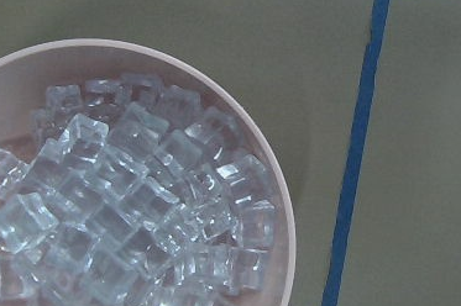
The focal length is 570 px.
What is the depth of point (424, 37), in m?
0.371
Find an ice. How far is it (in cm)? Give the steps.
Pixel: (4, 285)
Edge pixels: (9, 254), (9, 300)
Size in pixels = 300 - 254 = 46 px
Real size ≈ 2.6 cm
Distance = focal length × real size / size in pixels = 570 × 2.6 / 46 = 32.2 cm
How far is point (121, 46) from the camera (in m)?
0.279
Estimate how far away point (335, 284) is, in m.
0.373
